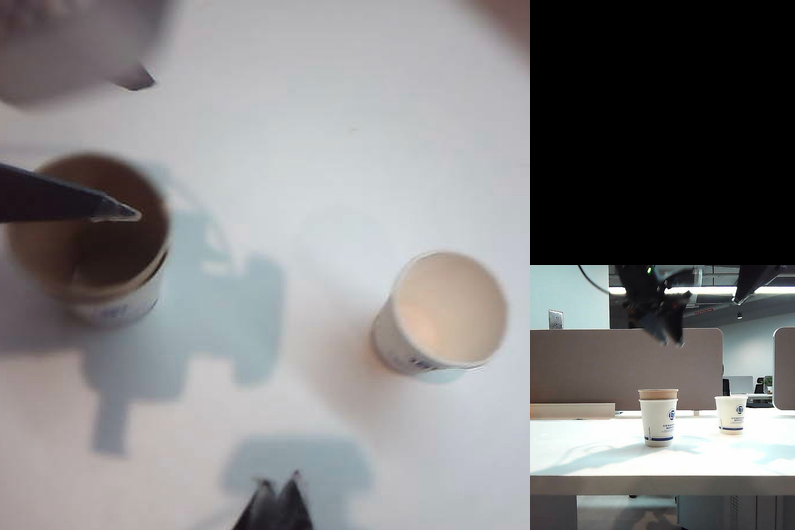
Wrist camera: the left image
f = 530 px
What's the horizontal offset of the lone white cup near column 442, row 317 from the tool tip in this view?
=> Probably 3 inches to the right.
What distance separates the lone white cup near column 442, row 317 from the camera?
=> It's roughly 15 inches from the lens.
